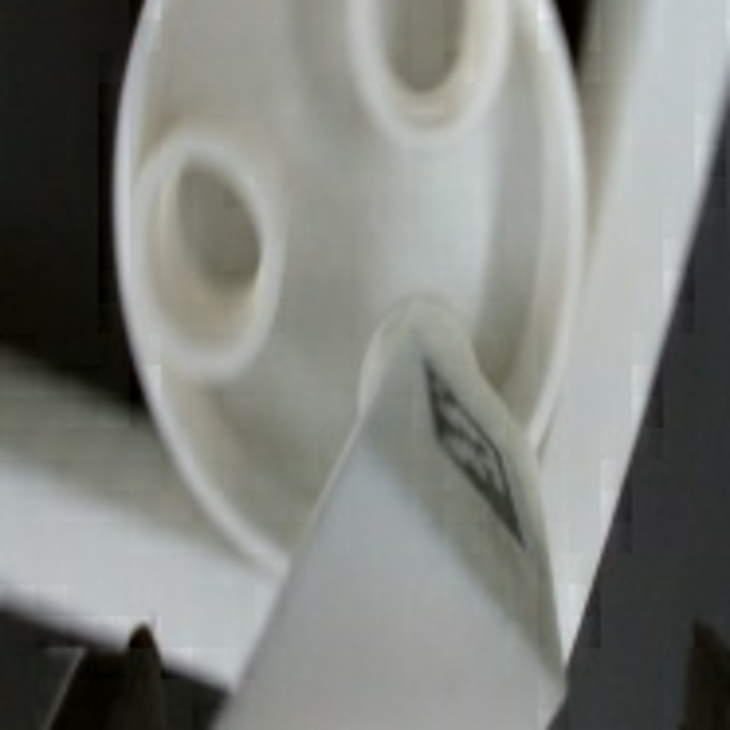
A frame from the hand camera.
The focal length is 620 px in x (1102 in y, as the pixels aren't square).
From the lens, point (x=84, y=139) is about 15.6 cm away.
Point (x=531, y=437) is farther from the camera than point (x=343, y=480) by 6.7 cm.
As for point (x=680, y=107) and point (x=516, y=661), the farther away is point (x=680, y=107).
